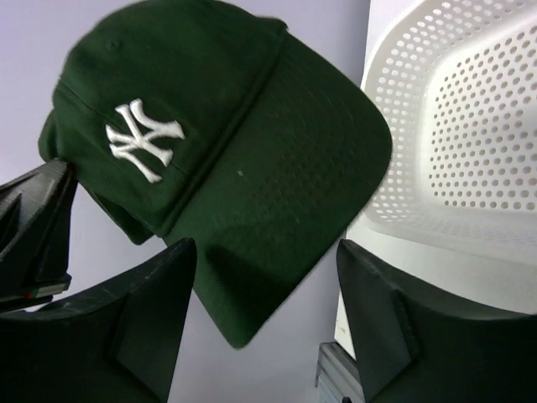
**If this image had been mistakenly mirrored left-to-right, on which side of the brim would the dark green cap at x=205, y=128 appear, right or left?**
Right

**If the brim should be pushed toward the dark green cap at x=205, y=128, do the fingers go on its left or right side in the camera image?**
Right

